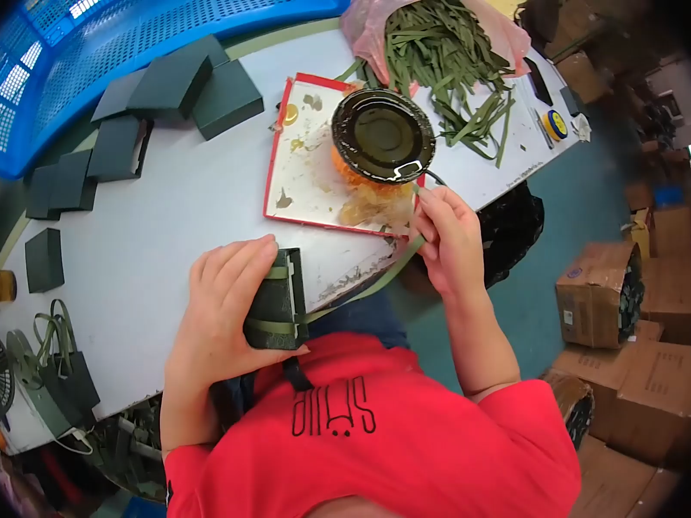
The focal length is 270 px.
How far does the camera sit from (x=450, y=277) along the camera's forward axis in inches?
9.82

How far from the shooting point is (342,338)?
1.399 ft

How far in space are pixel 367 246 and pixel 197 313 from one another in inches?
8.44

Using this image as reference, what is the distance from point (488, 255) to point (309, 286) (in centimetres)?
86.8

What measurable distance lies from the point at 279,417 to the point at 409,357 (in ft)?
0.85

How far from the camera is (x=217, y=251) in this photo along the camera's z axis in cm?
22.9

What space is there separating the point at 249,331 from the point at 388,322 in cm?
29.6

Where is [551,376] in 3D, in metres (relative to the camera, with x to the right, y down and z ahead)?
(1.248, 0.702, 1.109)

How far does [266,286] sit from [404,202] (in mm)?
177

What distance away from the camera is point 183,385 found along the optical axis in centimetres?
20.9

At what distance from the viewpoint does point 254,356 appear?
0.735 feet

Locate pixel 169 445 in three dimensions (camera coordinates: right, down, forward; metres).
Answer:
(-0.232, 0.251, 0.229)

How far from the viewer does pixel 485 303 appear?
0.26 metres

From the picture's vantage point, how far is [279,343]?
23.0 centimetres

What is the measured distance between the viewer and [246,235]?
305 millimetres

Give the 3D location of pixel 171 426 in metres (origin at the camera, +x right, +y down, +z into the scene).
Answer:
(-0.212, 0.207, 0.224)

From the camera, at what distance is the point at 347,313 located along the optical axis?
0.46 m
